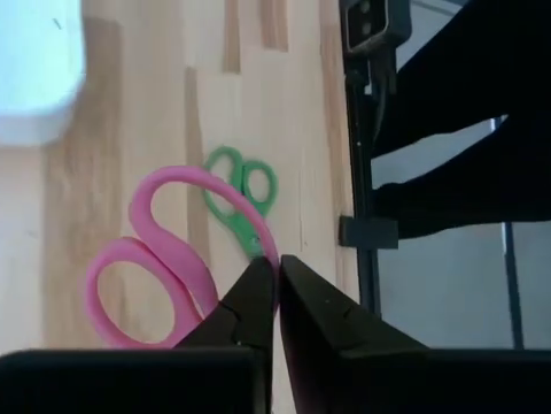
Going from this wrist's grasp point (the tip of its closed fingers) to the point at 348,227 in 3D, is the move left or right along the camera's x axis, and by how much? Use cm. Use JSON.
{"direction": "right", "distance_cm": 5.7}

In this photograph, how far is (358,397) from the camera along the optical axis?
0.167 ft

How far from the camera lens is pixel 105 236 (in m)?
0.227

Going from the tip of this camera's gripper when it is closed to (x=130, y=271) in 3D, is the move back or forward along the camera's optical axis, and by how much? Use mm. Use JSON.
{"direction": "forward", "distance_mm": 122}

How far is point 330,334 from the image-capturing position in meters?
0.063

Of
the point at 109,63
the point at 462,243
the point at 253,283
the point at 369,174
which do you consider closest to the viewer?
the point at 253,283

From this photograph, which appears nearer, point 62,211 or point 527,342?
point 62,211

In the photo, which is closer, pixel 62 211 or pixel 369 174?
pixel 62 211

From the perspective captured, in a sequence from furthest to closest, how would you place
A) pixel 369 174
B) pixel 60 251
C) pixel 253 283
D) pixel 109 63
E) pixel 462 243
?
pixel 462 243, pixel 369 174, pixel 109 63, pixel 60 251, pixel 253 283

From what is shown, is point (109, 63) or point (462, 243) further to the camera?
point (462, 243)

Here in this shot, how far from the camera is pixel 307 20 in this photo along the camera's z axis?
0.319 metres

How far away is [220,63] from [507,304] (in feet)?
6.144

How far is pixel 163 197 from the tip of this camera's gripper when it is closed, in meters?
0.159

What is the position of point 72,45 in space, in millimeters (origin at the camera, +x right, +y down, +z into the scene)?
(-126, -100, 220)

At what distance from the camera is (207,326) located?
64mm

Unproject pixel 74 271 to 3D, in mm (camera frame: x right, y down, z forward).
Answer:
(-123, 40, 217)

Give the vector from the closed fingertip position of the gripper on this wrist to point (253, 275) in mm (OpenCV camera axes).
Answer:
(-6, -4, -21)

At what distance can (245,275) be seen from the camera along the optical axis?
0.089 meters

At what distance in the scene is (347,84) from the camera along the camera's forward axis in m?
0.331

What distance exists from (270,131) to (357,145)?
8.3cm

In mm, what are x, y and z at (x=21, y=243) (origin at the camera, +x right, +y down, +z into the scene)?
(-150, 21, 205)

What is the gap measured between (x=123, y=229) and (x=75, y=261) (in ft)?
0.113

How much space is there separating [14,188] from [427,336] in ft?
5.146

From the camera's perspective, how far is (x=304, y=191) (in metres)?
0.299

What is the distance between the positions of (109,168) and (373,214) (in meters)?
0.214

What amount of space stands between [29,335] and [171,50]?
20.8 centimetres

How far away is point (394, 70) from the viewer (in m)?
0.305
